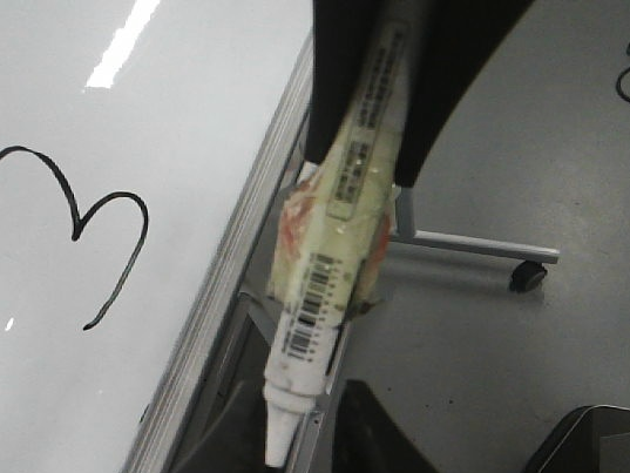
Depth reading at the whiteboard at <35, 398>? Give it in millimetres. Answer: Looks like 249 mm.
sideways move needed to align with the whiteboard? Give it in millimetres. Answer: For the whiteboard: 112 mm left.
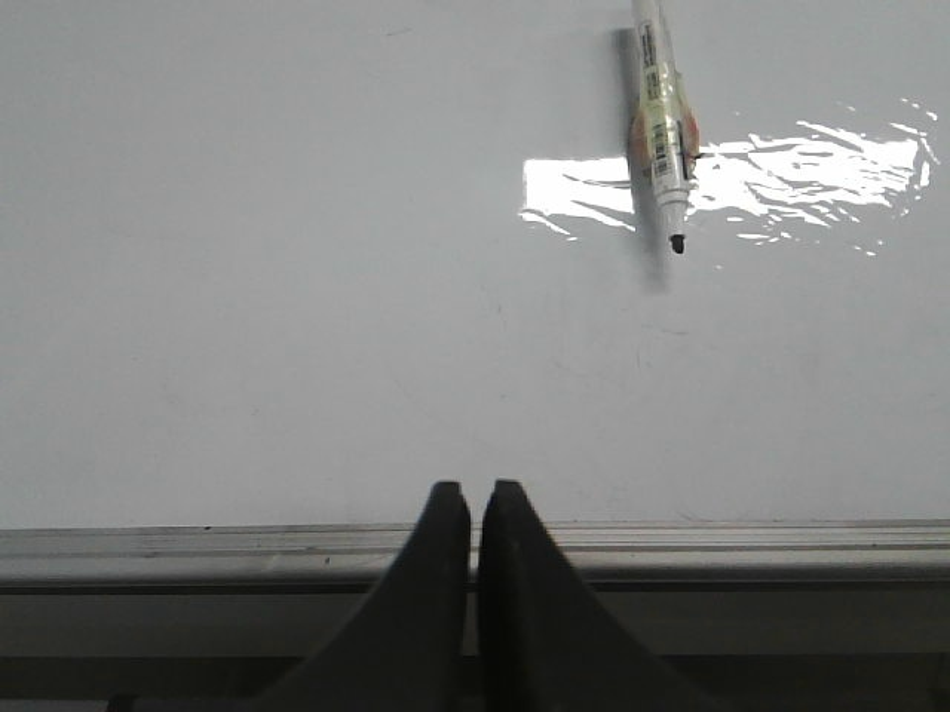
Depth reading at the marker? Give it in millimetres. Answer: Looks like 315 mm.
sideways move needed to align with the marker? Give it in millimetres. Answer: For the marker: 84 mm right.
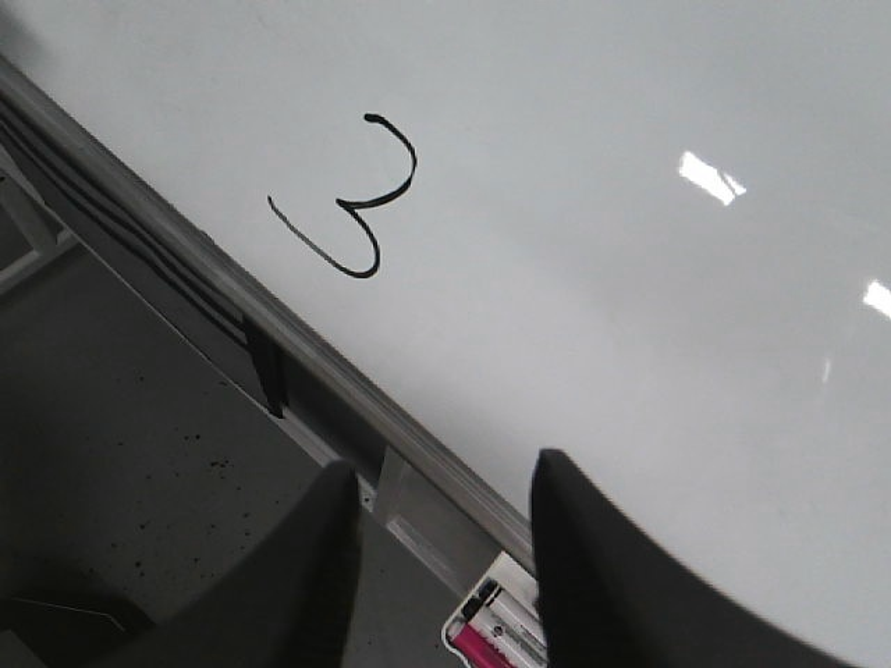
Depth reading at the whiteboard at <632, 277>? Give it in millimetres. Answer: Looks like 276 mm.
sideways move needed to align with the marker at <468, 640>? Give it in millimetres. Answer: For the marker at <468, 640>: 14 mm right.
